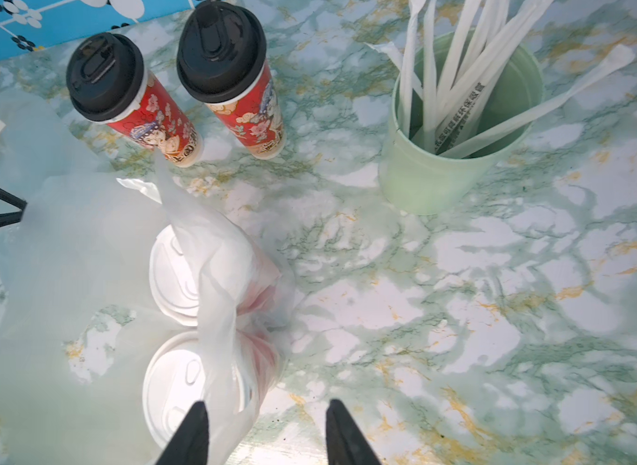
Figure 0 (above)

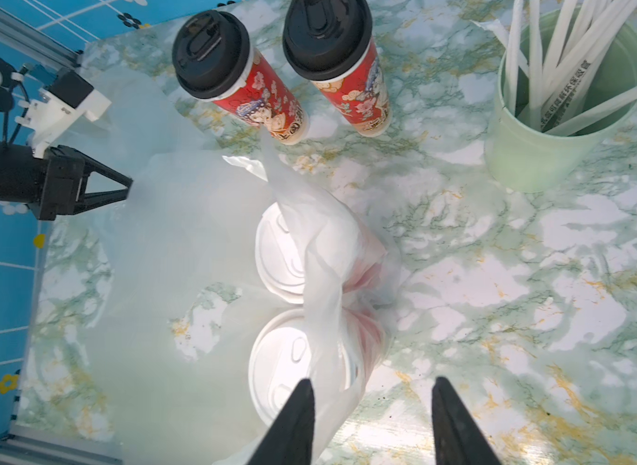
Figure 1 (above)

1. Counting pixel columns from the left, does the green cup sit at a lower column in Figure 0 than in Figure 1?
Yes.
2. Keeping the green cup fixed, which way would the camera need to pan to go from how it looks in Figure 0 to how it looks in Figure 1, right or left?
Left.
